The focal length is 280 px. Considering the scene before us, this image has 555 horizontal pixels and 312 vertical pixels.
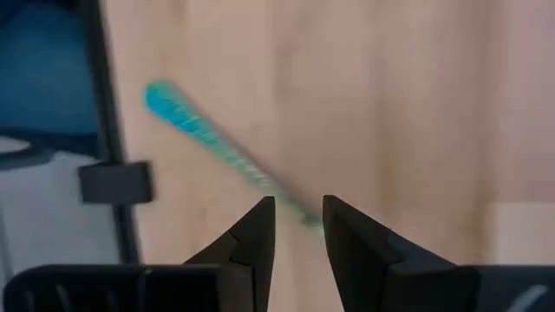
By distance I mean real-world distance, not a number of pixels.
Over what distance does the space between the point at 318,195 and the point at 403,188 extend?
1.52 inches

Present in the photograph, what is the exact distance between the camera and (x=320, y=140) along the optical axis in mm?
133

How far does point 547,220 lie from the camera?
0.110 meters

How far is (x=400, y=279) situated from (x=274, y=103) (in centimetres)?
10.1

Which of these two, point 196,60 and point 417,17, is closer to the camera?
point 417,17

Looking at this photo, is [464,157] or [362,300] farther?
[464,157]

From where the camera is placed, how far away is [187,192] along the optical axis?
0.527 ft

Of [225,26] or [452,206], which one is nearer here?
[452,206]

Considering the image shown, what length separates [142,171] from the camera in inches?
6.40

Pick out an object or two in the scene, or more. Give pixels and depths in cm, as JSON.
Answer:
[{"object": "teal-handled fork", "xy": [221, 151], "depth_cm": 15.0}]

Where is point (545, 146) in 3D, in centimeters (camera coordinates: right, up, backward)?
(10.4, 0.4, -10.7)

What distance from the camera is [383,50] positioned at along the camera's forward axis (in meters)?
0.120

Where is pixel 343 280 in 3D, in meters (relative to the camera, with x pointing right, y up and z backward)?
(0.020, -0.037, -0.083)

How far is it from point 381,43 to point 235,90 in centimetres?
7.2

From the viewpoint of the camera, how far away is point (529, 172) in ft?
0.359

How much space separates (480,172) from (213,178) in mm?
125

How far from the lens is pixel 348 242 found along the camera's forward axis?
0.078m

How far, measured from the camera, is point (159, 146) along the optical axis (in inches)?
6.41
